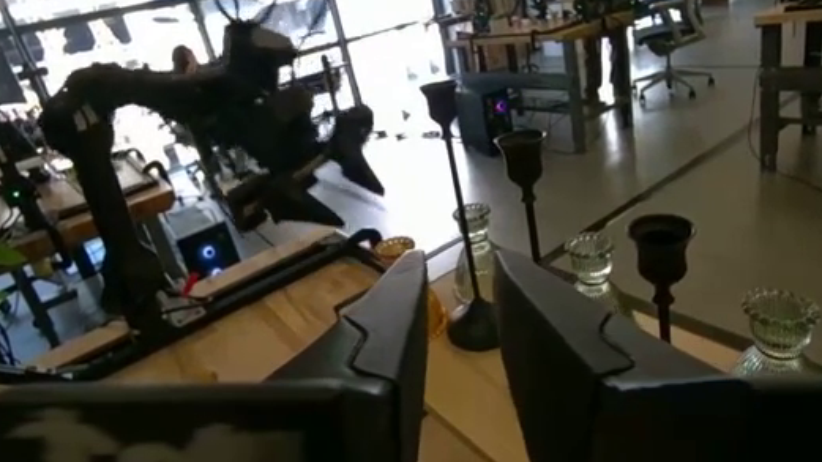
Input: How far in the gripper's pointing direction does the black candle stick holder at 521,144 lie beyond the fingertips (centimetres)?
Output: about 22 cm
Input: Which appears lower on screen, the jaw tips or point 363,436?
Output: point 363,436
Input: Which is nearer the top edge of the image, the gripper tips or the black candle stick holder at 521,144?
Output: the black candle stick holder at 521,144
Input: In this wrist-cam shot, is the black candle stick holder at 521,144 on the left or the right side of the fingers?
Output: right
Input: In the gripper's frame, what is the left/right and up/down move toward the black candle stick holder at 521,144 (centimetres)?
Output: right 5 cm; down 3 cm
